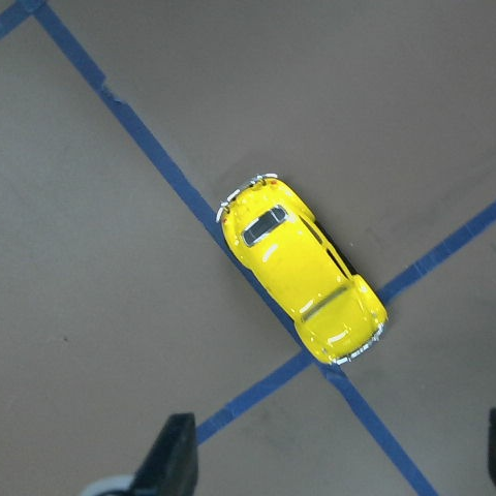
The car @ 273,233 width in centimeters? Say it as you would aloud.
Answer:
Four centimetres.
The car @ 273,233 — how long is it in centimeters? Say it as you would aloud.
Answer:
Eleven centimetres.
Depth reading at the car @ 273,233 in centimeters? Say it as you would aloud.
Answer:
Twenty-four centimetres.
